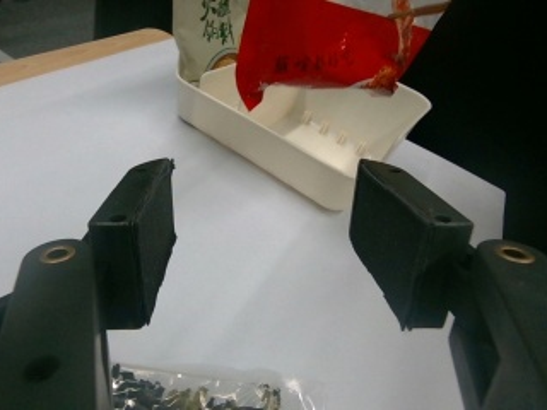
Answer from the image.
Between the spot at (19, 374) and the spot at (214, 123), the one that comes first in depth is the spot at (19, 374).
The estimated depth of the tray at (306, 154) from the camera is 33.0 centimeters.
The camera is separated from the spot at (339, 139) by 45.0 centimeters.
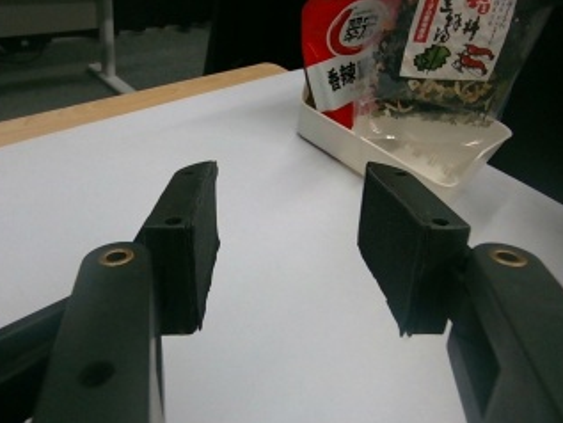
Between the white table at (66, 203) and the tray at (423, 150), the one that comes first in depth is the white table.
The estimated depth of the snack bag at (441, 52) from the camera is 43.4 centimeters.
The camera is separated from the spot at (389, 29) by 44.7 centimeters.
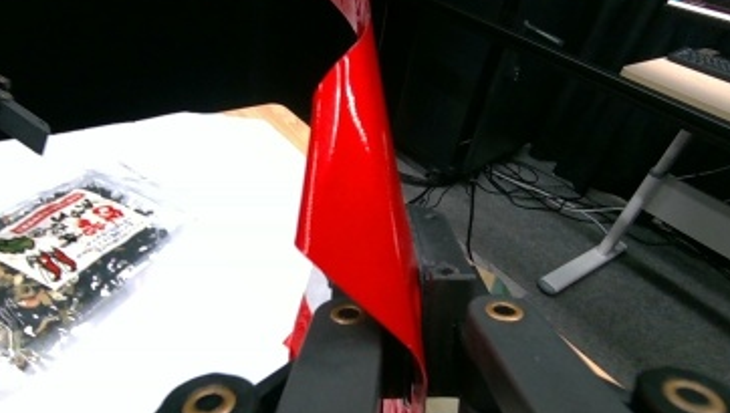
Between the spot at (503, 355) and the spot at (220, 254), the one that comes first in depth is the spot at (503, 355).
The estimated depth of the spot at (230, 198) from the camera is 54.4 centimeters.
The camera is separated from the spot at (154, 329) by 38.5 centimeters.
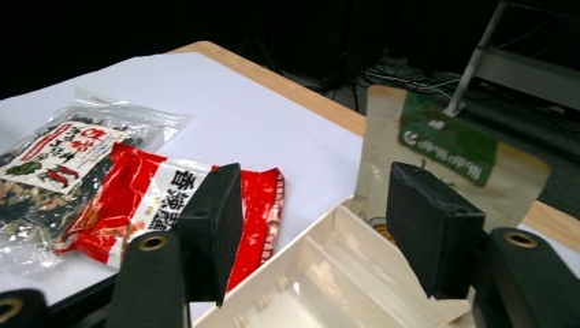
Between the spot at (513, 212) and the red packet at (144, 198), the one that comes first in depth is the spot at (513, 212).
The estimated depth of the spot at (431, 125) from the camera is 21.5 centimeters.
The camera is separated from the cream box at (322, 272) by 25.8 centimeters.
